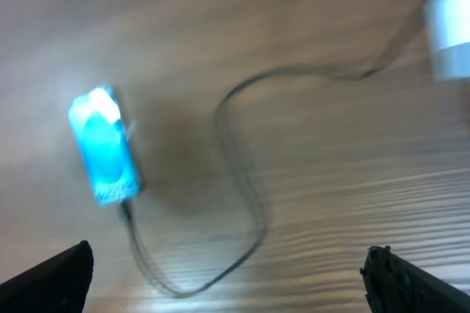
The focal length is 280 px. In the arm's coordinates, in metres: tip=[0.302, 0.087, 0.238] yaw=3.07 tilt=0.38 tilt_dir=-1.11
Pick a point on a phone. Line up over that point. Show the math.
Phone: at (95, 114)
Spot straight below the gripper: (271, 164)
Error right in the picture ≈ -0.235 m
Error up in the picture ≈ 0.061 m
Picture right, in the arm's axes = (cos(yaw), sin(yaw)) = (cos(3.07), sin(3.07)) = (-0.997, 0.072)
Picture up, in the arm's axes = (-sin(yaw), cos(yaw)) = (-0.072, -0.997)
Move = error right × picture right + error up × picture up = -0.235 × (-0.997, 0.072) + 0.061 × (-0.072, -0.997) = (0.230, -0.078) m
Goal = tip + move = (0.302, 0.087) + (0.230, -0.078) = (0.532, 0.009) m
Distance to move = √(0.230² + (-0.078)²) = 0.243 m
Lined up before the move (within 0.02 m)? 0.243 ≥ 0.02, so no
